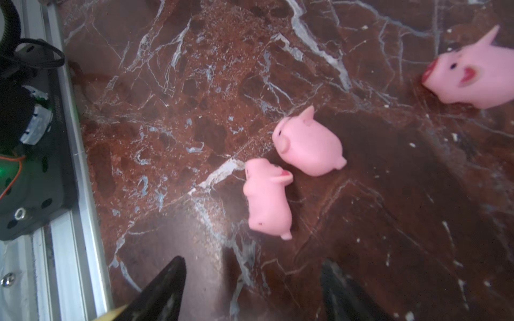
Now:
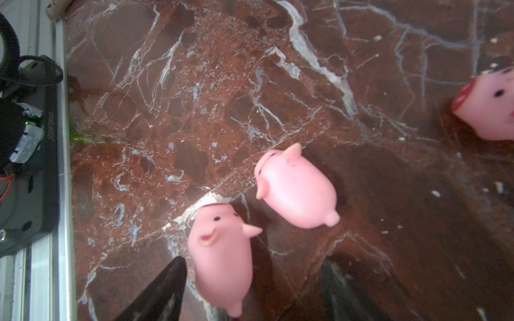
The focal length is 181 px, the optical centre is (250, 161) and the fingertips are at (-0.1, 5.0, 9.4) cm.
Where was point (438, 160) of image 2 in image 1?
[413, 121]
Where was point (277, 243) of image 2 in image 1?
[293, 194]
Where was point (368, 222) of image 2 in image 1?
[364, 170]
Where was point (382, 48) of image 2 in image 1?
[368, 35]
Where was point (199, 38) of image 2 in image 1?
[208, 25]
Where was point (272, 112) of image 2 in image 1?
[281, 89]
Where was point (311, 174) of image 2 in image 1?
[322, 130]
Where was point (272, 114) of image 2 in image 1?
[281, 91]
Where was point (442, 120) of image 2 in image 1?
[415, 91]
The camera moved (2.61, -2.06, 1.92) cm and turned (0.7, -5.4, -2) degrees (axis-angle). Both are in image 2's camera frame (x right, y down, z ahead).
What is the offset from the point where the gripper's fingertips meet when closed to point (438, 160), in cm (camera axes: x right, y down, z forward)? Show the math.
Match in image 1: (413, 121)
Lens distortion: small
Corrected for the turn = (413, 121) rotated by (-0.7, 5.4, 2) degrees = (448, 126)
Parallax in y = 126 − 160 = -34 px
Pixels from centre = 126 − 161 = -35 px
Depth = (focal length × move down − pixels from centre × move ahead) / parallax = (181 × (-2.06) − (-35) × 1.92) / (-34) = (-372.86 − (-67.2)) / (-34) = -305.66 / (-34) = 9.0 cm
Right of the camera = (x − centre x) × depth / focal length = (438 − 250) × 9.0 / 181 = 9.3 cm
Down from the camera = (y − centre y) × depth / focal length = (160 − 161) × 9.0 / 181 = 0.0 cm
Offset = (right, down, depth) − fingertips = (9.3, 0.0, 9.0) − (-0.1, 5.0, 9.4) = (9.4, -5.0, -0.4) cm
Between the fingers? no
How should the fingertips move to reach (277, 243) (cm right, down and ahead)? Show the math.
Match in image 1: (293, 194)
Lens distortion: small
Corrected for the turn = (293, 194) rotated by (-0.7, 5.4, 2) degrees = (310, 199)
Parallax in y = 199 − 243 = -44 px
Pixels from centre = 199 − 161 = 38 px
Depth = (focal length × move down − pixels from centre × move ahead) / parallax = (181 × (-2.06) − 38 × 1.92) / (-44) = (-372.86 − 72.96) / (-44) = -445.82 / (-44) = 10.1 cm
Right of the camera ≈ 1.5 cm
Down from the camera ≈ 4.3 cm
Offset = (right, down, depth) − fingertips = (1.5, 4.3, 10.1) − (-0.1, 5.0, 9.4) = (1.6, -0.7, 0.7) cm
Between the fingers? maybe
